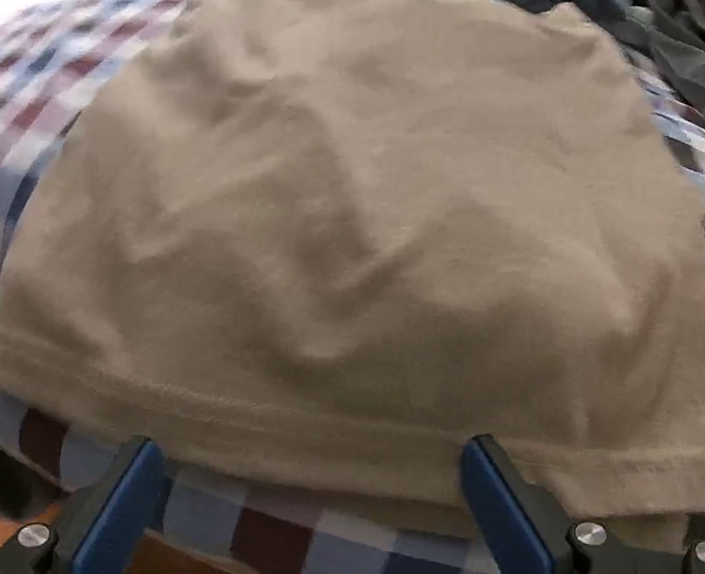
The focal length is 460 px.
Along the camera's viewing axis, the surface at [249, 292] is 13.2 cm out.
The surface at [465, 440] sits 12.2 cm from the camera.
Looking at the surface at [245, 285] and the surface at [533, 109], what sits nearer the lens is the surface at [245, 285].
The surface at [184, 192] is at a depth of 14.6 cm.
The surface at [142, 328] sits 13.1 cm from the camera.
